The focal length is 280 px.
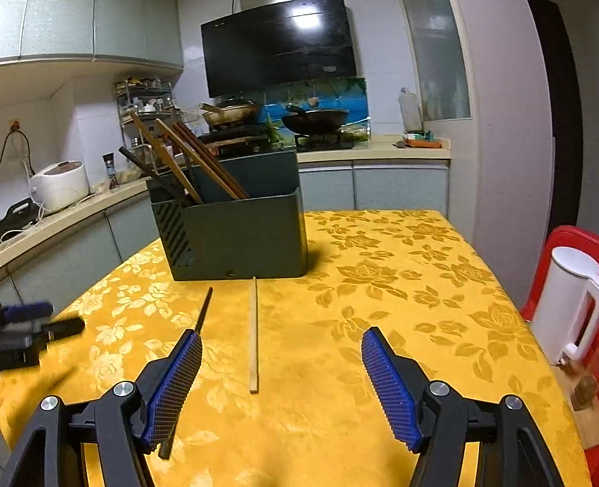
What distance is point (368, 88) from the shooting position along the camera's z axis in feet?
4.47

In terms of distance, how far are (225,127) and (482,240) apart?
1.21 meters

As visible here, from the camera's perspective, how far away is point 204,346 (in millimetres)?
260

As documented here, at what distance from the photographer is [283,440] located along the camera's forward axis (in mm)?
159

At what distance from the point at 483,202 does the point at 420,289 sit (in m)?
0.60

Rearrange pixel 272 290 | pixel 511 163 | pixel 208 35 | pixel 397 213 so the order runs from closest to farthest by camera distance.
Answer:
1. pixel 272 290
2. pixel 397 213
3. pixel 511 163
4. pixel 208 35

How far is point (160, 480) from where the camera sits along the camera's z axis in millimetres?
121

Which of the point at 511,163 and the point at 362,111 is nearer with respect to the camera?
the point at 511,163

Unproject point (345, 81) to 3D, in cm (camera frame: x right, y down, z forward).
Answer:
(26.7, -90.8, 137.3)

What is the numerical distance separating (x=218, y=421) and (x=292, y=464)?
6.8 centimetres

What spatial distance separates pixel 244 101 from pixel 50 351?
134.3 cm

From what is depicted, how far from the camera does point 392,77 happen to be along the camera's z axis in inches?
51.23

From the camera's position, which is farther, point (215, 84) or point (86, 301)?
point (215, 84)

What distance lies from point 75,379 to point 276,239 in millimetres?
303

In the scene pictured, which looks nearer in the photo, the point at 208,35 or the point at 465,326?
the point at 465,326

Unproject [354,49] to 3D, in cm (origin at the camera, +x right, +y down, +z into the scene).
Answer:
(32.3, -109.6, 127.8)

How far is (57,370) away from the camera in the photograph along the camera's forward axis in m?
0.21

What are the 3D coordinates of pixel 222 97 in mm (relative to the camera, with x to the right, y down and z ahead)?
(-457, -909, 1519)

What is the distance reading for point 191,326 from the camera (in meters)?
0.29

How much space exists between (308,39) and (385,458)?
1.62 meters

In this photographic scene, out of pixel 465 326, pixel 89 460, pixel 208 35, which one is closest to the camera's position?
pixel 89 460

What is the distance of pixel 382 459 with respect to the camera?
0.14 metres

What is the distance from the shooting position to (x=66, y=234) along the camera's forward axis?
0.64m
